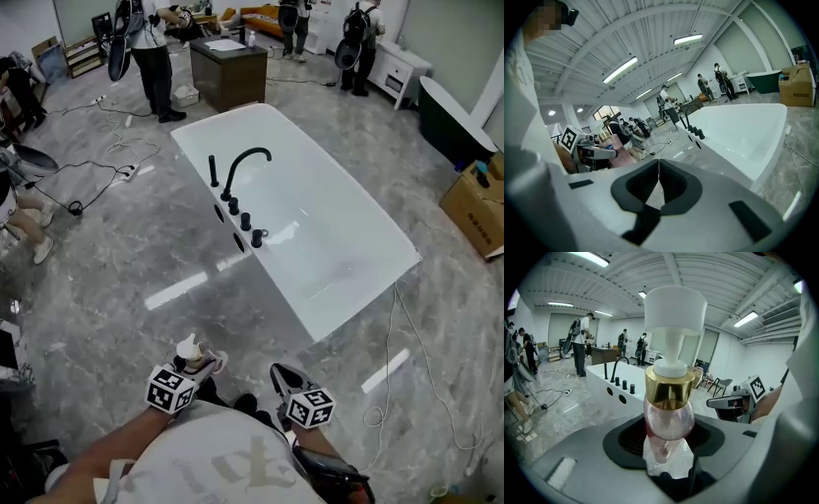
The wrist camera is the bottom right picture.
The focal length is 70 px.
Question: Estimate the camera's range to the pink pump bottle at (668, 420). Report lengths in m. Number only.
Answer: 0.07

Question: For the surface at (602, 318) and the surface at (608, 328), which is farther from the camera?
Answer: surface at (608, 328)

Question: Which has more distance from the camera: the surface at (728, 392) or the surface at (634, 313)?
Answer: surface at (634, 313)

